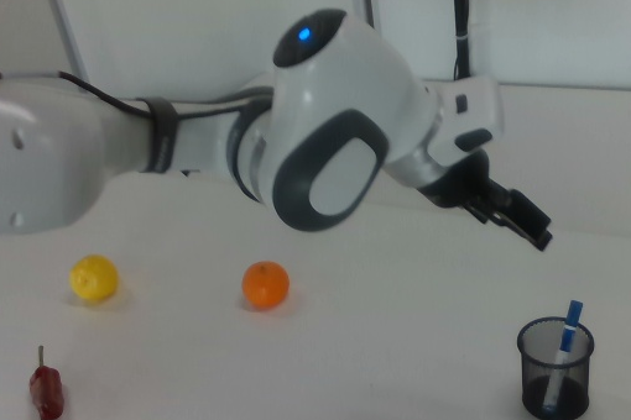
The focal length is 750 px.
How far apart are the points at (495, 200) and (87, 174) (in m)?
0.386
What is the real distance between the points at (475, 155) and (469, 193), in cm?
3.8
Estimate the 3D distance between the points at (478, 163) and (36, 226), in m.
0.400
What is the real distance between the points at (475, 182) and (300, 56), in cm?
22.3
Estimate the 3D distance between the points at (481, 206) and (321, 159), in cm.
22.3
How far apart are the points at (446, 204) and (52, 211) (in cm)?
37.2
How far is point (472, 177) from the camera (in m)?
0.720
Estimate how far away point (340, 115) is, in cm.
61.4
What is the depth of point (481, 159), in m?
0.729
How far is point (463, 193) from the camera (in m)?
0.727
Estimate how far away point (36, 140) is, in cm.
49.5
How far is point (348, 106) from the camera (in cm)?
61.6
